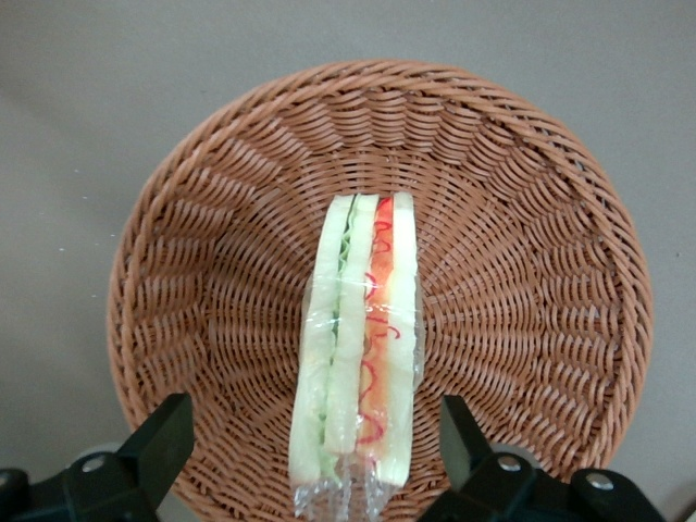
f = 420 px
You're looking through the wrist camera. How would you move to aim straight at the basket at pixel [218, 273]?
left 7.2 centimetres, up 3.0 centimetres
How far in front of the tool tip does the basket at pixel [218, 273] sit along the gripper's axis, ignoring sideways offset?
about 11.2 centimetres
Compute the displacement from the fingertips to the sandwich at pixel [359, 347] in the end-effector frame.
right 1.6 centimetres, up 1.4 centimetres, forward 2.2 centimetres
